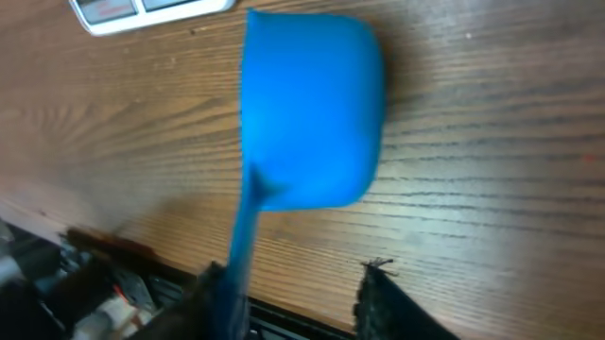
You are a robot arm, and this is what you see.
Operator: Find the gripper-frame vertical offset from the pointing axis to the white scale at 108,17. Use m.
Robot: 0.080 m up.
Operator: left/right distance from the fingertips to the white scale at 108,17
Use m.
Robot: 0.143 m left.
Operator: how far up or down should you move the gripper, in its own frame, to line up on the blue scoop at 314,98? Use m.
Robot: 0.050 m up.
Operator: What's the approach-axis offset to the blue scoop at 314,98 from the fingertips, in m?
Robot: 0.028 m.
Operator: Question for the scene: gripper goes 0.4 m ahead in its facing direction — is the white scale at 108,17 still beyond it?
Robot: No.
